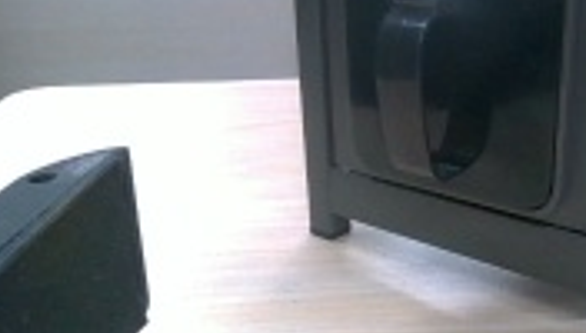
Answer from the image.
Quick one: depth of the spot at pixel (517, 288)? Tell me briefly.
Approximately 30.0 centimetres.
How far is the spot at pixel (204, 171) from the spot at pixel (224, 48)? Tell me briefly.
121.7 centimetres
How far into the scene is the spot at pixel (547, 154), counting from the camera? Tell me briefly.
25.1 centimetres or so.
Find the distance between the spot at pixel (204, 171) and the camera. Tell me briefly.
45.4 centimetres.
I'm trying to figure out if the spot at pixel (58, 284) or the spot at pixel (288, 74) is closer to the camera. Which? Tell me briefly.
That's the spot at pixel (58, 284).
i need the depth for the spot at pixel (224, 48)
Tell me briefly.
163.7 centimetres.
